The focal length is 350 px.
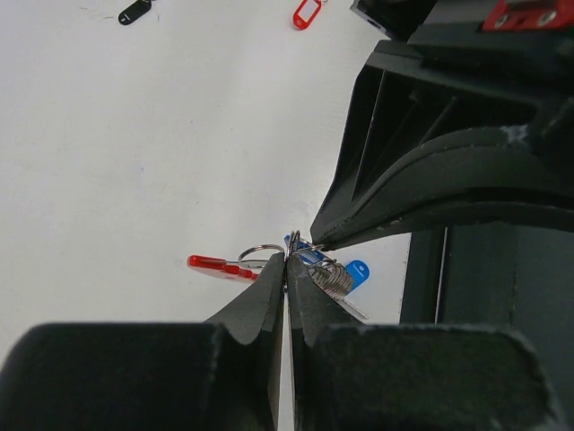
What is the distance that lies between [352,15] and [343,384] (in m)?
0.47

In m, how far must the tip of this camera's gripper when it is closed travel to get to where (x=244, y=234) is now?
0.22

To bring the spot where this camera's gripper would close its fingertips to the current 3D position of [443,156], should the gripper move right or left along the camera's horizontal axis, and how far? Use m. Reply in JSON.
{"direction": "right", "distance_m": 0.041}

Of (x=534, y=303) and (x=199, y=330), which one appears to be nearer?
(x=199, y=330)

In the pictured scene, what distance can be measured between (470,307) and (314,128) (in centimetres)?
23.9

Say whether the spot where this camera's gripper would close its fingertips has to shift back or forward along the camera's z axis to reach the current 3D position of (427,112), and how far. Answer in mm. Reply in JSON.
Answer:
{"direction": "back", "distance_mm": 33}

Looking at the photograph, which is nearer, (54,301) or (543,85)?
(543,85)

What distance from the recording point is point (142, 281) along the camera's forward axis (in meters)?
0.36

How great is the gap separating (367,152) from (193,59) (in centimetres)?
36.7

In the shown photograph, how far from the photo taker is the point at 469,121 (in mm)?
89

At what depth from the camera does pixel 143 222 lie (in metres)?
0.38

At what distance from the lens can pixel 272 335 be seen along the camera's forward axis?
6.8 centimetres

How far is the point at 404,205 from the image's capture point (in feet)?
0.38

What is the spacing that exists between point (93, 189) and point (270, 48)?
262 millimetres

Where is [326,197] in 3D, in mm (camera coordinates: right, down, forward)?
(17, -11, 162)

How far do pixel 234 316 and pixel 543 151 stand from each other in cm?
7.4

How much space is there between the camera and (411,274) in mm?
342

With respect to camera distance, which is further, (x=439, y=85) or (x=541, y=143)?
(x=439, y=85)

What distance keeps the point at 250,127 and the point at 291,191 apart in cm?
8.9

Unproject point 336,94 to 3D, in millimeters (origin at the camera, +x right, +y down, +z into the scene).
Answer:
(54, -142, 396)

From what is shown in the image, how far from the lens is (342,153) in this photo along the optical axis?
6.08 inches

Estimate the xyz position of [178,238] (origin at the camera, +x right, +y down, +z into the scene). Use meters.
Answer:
(-0.115, 0.018, 0.369)

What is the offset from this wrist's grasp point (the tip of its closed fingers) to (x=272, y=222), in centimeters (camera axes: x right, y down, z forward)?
(-1.6, -1.6, 21.6)

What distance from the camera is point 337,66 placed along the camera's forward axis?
405 millimetres

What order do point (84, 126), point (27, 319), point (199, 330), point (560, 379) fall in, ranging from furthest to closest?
point (84, 126) > point (27, 319) > point (560, 379) > point (199, 330)

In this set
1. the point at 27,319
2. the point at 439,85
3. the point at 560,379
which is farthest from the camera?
the point at 27,319

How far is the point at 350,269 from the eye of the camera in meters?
0.34
